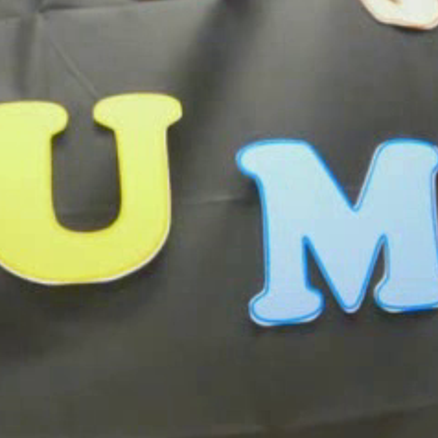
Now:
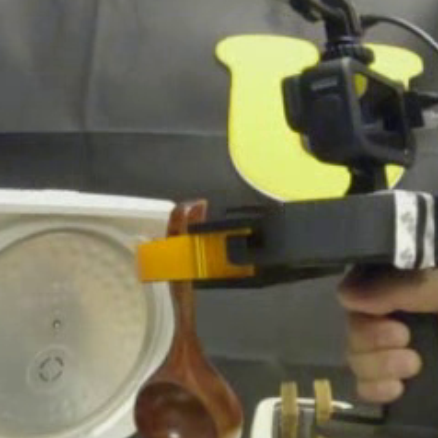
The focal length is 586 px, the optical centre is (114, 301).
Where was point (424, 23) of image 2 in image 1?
[185, 58]
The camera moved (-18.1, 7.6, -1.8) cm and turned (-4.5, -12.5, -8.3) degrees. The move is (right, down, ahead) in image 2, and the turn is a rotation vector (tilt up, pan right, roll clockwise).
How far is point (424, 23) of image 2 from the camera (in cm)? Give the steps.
Match in image 1: (185, 58)
Lens distortion: too large to triangulate
Depth ≈ 82.8 cm
